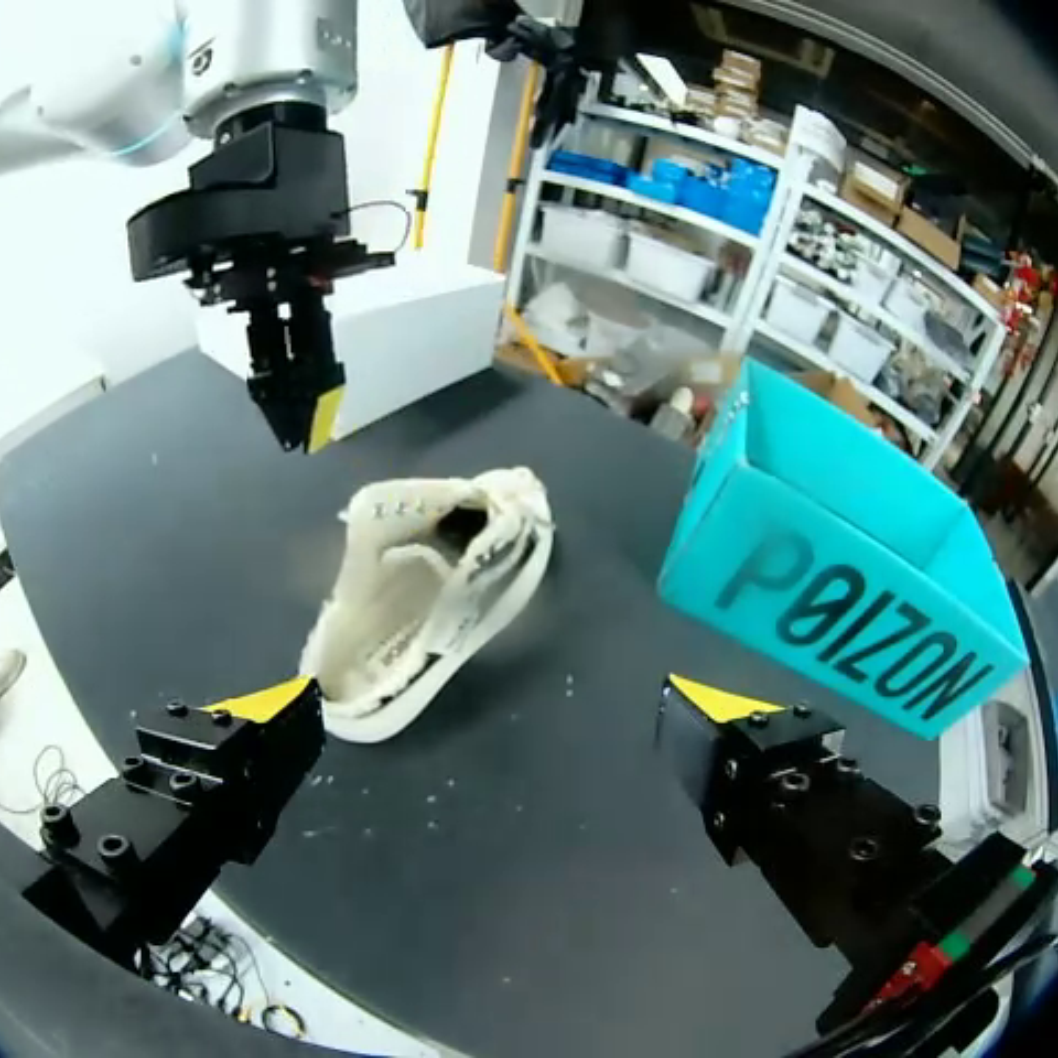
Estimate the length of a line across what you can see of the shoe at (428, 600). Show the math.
Real size: about 12.0 cm
Edges: (344, 516), (478, 650)
Size in the image = sqrt((478 - 344)^2 + (650 - 516)^2) = 190 px
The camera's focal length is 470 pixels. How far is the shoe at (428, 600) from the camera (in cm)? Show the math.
Distance from the camera = focal length * real size / size in the image = 470 * 12.0 / 190 = 29.7 cm
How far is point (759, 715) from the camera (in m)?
0.075
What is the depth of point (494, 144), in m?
1.715
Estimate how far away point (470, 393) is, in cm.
60.1
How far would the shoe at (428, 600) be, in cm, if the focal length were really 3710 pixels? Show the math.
Distance from the camera = focal length * real size / size in the image = 3710 * 12.0 / 190 = 234.3 cm
